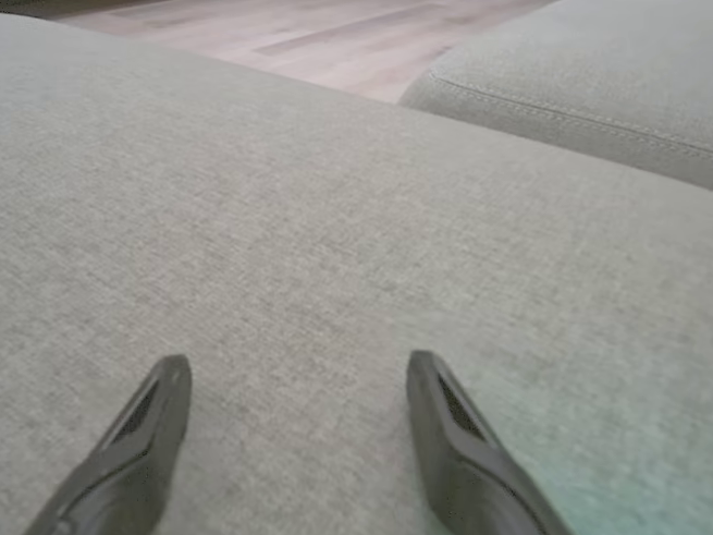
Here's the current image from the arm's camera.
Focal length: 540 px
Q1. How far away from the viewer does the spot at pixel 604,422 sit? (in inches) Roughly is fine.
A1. 4

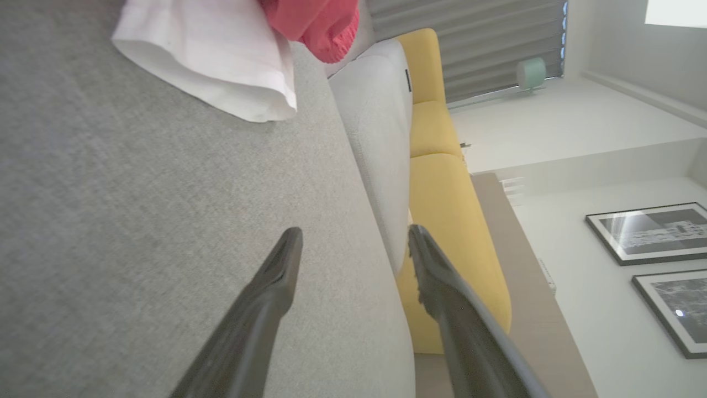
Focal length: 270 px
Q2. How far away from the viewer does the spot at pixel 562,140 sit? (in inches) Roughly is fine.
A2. 79

